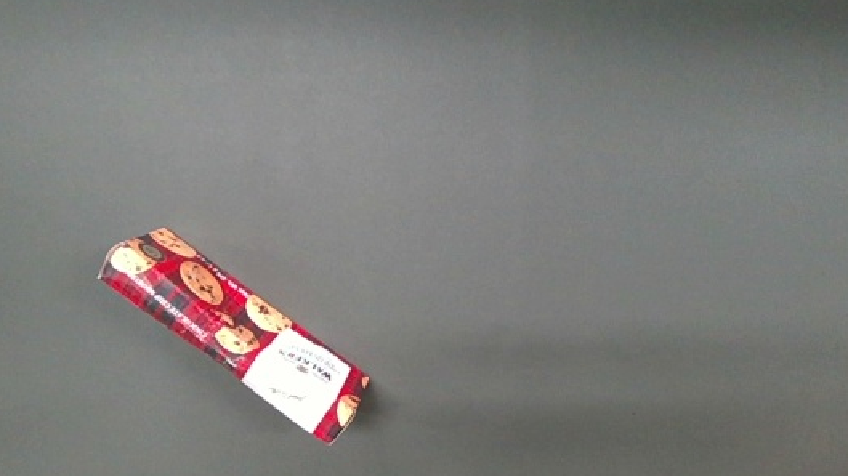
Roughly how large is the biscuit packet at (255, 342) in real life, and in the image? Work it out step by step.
Actual size ≈ 23.4 cm
Edges: (120, 244), (353, 414)
Size in pixels = √((353 − 120)² + (414 − 244)²) = 288 px
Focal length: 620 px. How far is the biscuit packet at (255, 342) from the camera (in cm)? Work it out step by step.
Depth = focal length × actual size / size in pixels = 620 × 23.4 / 288 = 50.4 cm
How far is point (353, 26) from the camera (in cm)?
51.3
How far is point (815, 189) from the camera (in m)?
0.534
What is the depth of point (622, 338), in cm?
55.6
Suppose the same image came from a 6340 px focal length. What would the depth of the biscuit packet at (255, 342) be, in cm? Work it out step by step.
Depth = focal length × actual size / size in pixels = 6340 × 23.4 / 288 = 515.1 cm
